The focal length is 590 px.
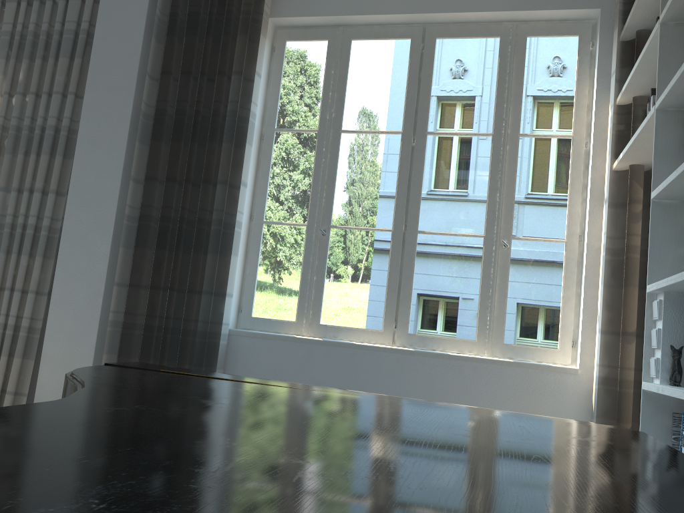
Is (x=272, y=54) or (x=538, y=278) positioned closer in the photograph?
(x=538, y=278)

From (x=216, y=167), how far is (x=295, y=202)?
1.75 feet

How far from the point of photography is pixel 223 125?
146 inches

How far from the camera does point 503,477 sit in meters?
0.67

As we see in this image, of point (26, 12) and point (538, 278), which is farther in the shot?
point (26, 12)

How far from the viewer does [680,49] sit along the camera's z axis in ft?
7.80

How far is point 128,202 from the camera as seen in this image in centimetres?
373

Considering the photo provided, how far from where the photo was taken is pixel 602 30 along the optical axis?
3295 millimetres

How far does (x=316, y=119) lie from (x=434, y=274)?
1.23 metres

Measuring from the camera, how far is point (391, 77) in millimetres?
3661

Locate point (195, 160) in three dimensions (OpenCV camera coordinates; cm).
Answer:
(-92, -65, 372)

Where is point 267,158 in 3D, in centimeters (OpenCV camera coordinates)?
(-47, -67, 378)

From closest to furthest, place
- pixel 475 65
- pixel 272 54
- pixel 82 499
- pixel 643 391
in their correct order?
pixel 82 499 < pixel 643 391 < pixel 475 65 < pixel 272 54

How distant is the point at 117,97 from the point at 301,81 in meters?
1.20

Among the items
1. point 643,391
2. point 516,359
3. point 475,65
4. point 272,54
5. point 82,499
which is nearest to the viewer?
point 82,499

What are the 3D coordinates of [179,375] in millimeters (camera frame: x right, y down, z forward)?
(-408, 279, 1486)

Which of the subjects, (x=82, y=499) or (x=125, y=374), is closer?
(x=82, y=499)

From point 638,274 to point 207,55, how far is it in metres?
2.81

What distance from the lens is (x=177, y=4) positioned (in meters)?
3.82

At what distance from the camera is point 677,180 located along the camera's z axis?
6.71ft

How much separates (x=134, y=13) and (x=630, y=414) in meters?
3.79

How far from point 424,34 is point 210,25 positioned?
1347mm

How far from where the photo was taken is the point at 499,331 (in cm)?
330
